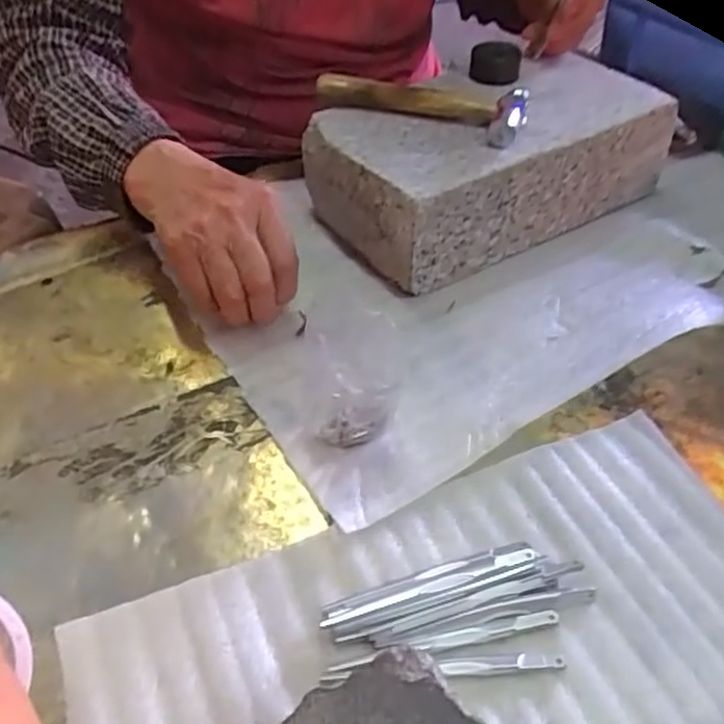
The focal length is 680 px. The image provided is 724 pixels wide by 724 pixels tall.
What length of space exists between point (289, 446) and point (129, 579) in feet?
0.347

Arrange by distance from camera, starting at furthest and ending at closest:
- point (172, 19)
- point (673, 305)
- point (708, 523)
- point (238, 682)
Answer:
point (172, 19) → point (673, 305) → point (708, 523) → point (238, 682)

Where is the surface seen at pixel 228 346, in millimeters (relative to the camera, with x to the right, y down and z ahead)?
(-87, -10, 444)

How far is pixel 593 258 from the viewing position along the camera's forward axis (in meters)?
0.487

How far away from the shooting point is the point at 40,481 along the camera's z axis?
37.0 cm

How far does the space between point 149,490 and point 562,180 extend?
0.339 metres

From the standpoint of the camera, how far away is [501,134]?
1.480 ft

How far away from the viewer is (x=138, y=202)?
44.9cm

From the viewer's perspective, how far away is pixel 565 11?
0.503 meters

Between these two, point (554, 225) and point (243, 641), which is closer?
point (243, 641)

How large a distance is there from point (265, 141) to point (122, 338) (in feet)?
1.089

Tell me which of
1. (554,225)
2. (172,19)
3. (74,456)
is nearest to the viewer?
(74,456)

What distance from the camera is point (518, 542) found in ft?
1.088

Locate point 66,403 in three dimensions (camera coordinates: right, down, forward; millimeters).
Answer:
(-176, 24, 407)

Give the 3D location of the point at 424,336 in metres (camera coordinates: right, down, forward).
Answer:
(0.041, -0.016, 0.441)

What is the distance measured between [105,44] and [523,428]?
0.441 m

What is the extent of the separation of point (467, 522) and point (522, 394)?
0.277ft

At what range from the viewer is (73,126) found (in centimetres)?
47.5

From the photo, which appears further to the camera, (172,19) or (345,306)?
(172,19)

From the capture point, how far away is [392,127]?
0.484 metres

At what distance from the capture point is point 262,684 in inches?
11.52

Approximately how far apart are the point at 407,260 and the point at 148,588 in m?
0.248
